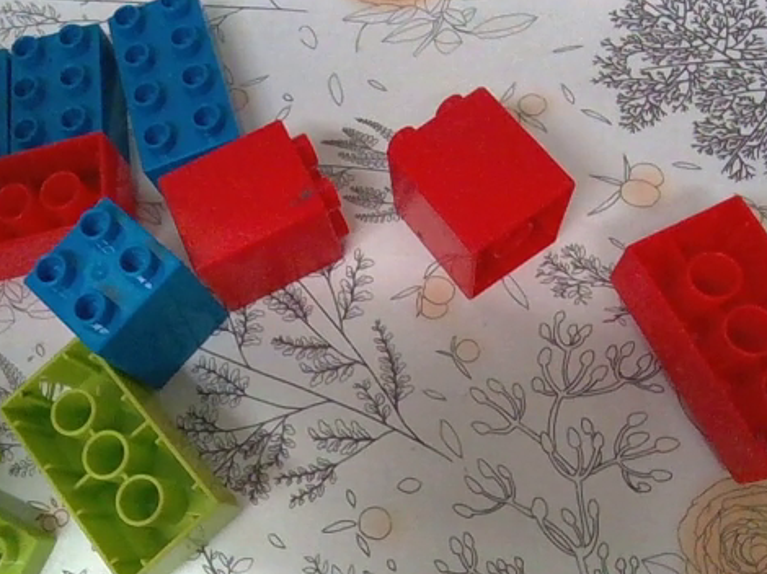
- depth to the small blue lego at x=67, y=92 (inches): 8
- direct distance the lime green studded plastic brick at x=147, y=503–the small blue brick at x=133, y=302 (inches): 2
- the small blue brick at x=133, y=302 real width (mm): 31
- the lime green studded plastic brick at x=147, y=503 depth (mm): 170
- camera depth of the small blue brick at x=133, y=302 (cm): 16
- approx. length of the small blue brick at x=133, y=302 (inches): 2
